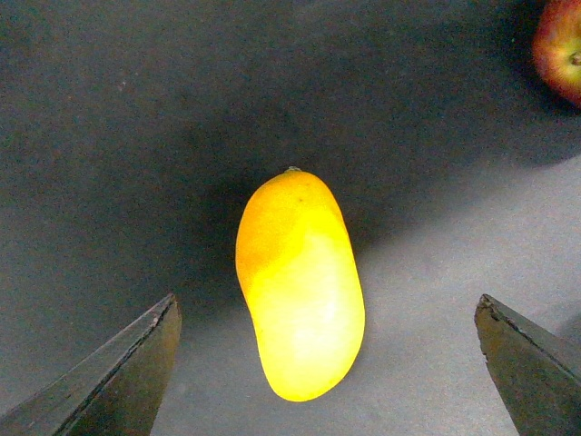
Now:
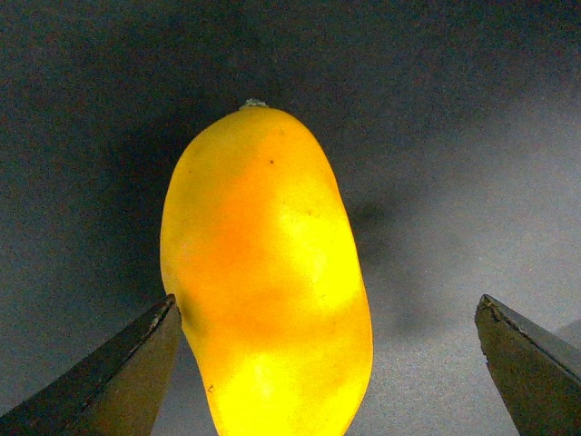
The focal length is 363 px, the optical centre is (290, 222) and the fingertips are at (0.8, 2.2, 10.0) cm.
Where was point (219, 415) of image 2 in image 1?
[264, 350]
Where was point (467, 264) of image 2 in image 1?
[434, 273]
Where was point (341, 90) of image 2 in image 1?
[352, 161]
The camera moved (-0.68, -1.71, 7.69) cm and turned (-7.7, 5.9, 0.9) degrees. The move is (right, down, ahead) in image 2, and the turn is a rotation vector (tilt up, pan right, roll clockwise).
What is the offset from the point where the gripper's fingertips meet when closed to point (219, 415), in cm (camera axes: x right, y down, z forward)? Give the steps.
Match in image 1: (264, 350)
Lens distortion: small
Corrected for the turn = (264, 350) rotated by (7.7, -5.9, -0.9) degrees = (229, 299)
Shift in y = 299 − 415 = -116 px
Pixels from centre = 299 − 222 = 77 px
Depth = (focal length × move down − pixels from centre × move ahead) / shift = (363 × (-1.71) − 77 × 7.69) / (-116) = (-620.73 − 592.13) / (-116) = -1212.86 / (-116) = 10.5 cm
Right of the camera = (x − centre x) × depth / focal length = (219 − 290) × 10.5 / 363 = -2.1 cm
Down from the camera = (y − centre y) × depth / focal length = (415 − 222) × 10.5 / 363 = 5.6 cm
From the fingertips = (right, down, depth) − fingertips = (-2.1, 5.6, 10.5) − (0.8, 2.2, 10.0) = (-2.9, 3.4, 0.5) cm
Would closing now pinch that exact spot? no
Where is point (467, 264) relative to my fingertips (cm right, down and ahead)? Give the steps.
Match in image 1: (434, 273)
Lens distortion: small
Corrected for the turn = (434, 273) rotated by (7.7, -5.9, -0.9) degrees = (392, 221)
Shift in x = 392 − 467 = -75 px
Pixels from centre = 392 − 290 = 102 px
Depth = (focal length × move right − pixels from centre × move ahead) / shift = (363 × (-0.68) − 102 × 7.69) / (-75) = (-246.84 − 784.38) / (-75) = -1031.22 / (-75) = 13.7 cm
Right of the camera = (x − centre x) × depth / focal length = (467 − 290) × 13.7 / 363 = 6.7 cm
Down from the camera = (y − centre y) × depth / focal length = (264 − 222) × 13.7 / 363 = 1.6 cm
From the fingertips = (right, down, depth) − fingertips = (6.7, 1.6, 13.7) − (0.8, 2.2, 10.0) = (5.9, -0.6, 3.7) cm
Would closing now pinch that exact spot? no
